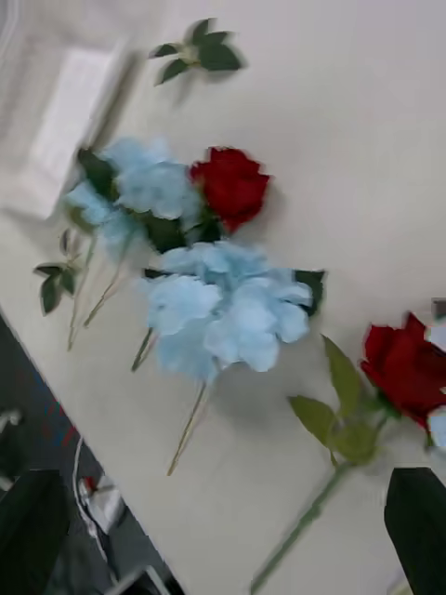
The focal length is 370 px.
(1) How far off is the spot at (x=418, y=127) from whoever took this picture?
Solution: 32.0 cm.
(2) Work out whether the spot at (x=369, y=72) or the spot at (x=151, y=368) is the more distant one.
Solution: The spot at (x=151, y=368).
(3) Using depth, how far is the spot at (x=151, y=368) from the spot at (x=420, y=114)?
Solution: 40.6 cm.
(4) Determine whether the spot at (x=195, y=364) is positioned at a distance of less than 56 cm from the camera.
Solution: Yes.
